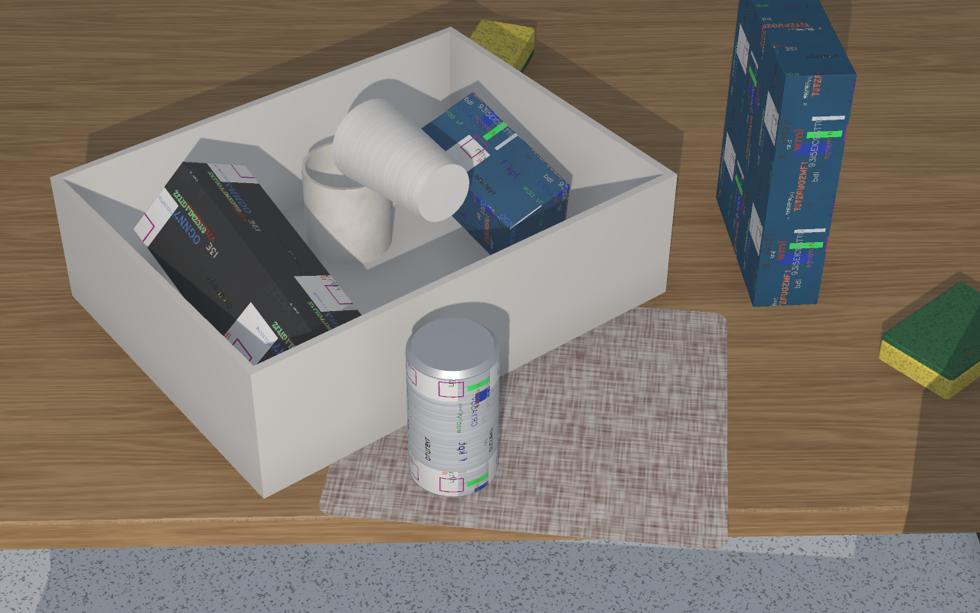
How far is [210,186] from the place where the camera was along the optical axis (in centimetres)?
124.9

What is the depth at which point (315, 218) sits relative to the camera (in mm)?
1397

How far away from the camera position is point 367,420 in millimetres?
1232

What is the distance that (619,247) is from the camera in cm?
132.3

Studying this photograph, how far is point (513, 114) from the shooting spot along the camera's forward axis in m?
1.466

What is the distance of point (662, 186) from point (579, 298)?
0.366ft

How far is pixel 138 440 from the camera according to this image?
1248mm

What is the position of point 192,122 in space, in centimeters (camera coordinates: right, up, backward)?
(-28.8, 17.8, -159.6)

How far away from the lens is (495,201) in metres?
1.360

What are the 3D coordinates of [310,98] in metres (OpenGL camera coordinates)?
(-0.156, 0.181, -1.432)

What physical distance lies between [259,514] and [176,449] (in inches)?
3.81

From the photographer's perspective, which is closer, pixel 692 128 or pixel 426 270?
pixel 426 270

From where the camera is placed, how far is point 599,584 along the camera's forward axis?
2.144 meters

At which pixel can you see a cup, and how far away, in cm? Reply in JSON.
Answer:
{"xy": [399, 161], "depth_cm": 129.7}

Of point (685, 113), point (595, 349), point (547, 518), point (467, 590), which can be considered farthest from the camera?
point (467, 590)

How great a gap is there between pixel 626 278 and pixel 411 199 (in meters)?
0.194

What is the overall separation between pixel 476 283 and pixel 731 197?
0.316 metres

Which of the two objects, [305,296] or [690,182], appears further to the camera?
[690,182]
